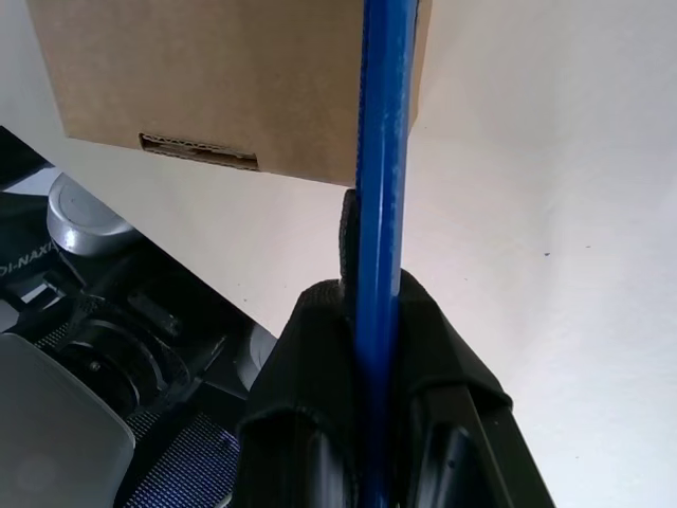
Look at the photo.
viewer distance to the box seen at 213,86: 3.9 inches
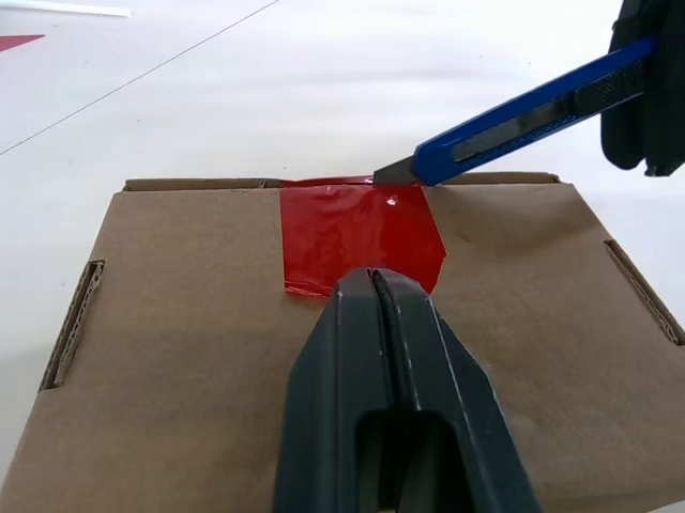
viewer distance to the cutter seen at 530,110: 5.3 inches
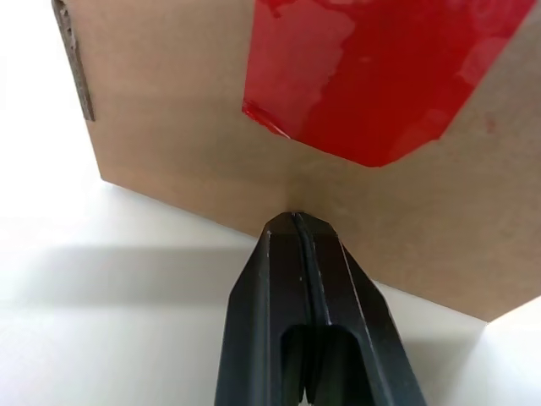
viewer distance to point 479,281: 3.6 inches
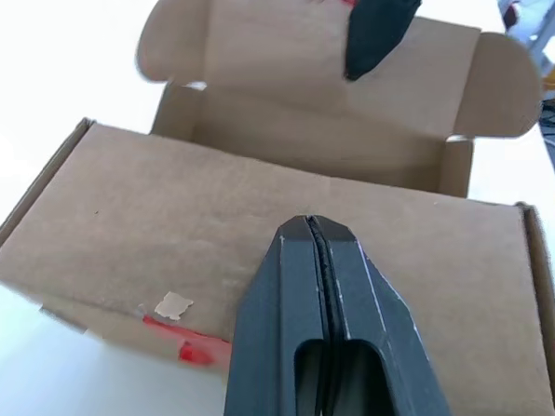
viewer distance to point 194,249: 3.9 inches
